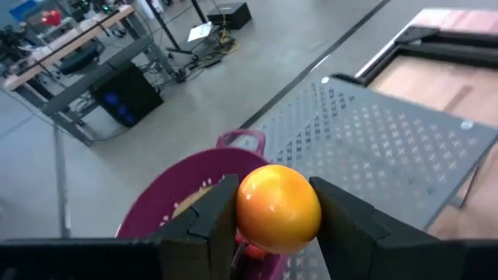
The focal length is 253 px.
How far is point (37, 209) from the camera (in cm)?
232.6
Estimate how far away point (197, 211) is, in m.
0.072
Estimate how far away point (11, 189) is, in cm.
277.0
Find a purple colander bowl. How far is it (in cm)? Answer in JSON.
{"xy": [167, 204], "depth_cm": 24.3}
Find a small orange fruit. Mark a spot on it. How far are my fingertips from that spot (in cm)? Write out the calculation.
Where the fingertips would meet: at (274, 186), depth ≈ 11.0 cm
Small orange fruit: at (278, 208), depth ≈ 7.6 cm
Ahead = object depth − fingertip depth = 7.6 − 11.0 = -3.4 cm
Right of the fingertips ≈ -0.2 cm
Down from the fingertips ≈ 0.1 cm
Straight-line distance = √(ahead² + right² + down²) = √((-3.4)² + (-0.2)² + 0.1²) = 3.4 cm
